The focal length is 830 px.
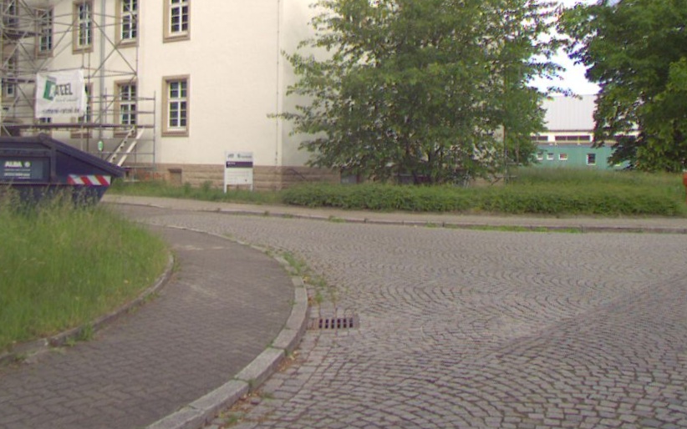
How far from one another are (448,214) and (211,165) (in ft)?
36.9

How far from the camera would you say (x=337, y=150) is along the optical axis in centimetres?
2463

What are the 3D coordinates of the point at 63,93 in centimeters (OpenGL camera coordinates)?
(-1043, 432, -2965)

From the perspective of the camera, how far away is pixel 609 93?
216 feet

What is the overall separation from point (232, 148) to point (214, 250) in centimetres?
1693

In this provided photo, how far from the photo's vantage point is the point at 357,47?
2562 centimetres

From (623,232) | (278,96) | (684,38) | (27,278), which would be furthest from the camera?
(684,38)

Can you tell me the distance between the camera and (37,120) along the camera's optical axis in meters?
36.1

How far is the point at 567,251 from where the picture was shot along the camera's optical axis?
510 inches

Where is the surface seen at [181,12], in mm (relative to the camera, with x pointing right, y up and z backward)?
(-6099, 7329, -30377)

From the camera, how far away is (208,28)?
29299 millimetres

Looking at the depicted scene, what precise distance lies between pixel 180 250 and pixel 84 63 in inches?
760

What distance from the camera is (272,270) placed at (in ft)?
35.3

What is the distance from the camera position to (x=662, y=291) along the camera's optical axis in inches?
367

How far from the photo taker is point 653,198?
22.5 m

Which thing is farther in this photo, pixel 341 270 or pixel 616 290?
pixel 341 270

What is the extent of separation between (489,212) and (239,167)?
331 inches

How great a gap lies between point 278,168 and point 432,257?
15900mm

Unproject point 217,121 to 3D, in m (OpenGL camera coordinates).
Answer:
(-4.53, 3.19, -29.28)

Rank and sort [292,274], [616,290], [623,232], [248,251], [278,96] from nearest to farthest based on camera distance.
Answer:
1. [616,290]
2. [292,274]
3. [248,251]
4. [623,232]
5. [278,96]

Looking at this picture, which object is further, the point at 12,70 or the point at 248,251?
the point at 12,70

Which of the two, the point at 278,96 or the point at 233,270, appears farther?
the point at 278,96

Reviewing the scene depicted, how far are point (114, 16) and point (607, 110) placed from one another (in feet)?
148
